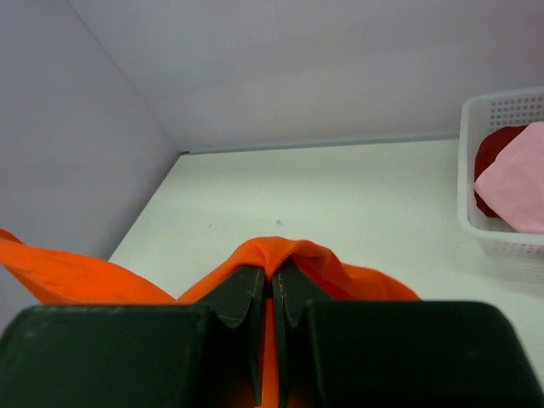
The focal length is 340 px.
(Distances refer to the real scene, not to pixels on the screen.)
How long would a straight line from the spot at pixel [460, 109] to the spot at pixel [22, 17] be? 1.011 m
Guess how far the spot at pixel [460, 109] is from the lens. 0.727 m
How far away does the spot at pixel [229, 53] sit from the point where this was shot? 0.814 m
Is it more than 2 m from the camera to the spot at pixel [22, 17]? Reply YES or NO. NO
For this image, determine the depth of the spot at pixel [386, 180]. 0.742 m
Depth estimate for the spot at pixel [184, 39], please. 0.824 m
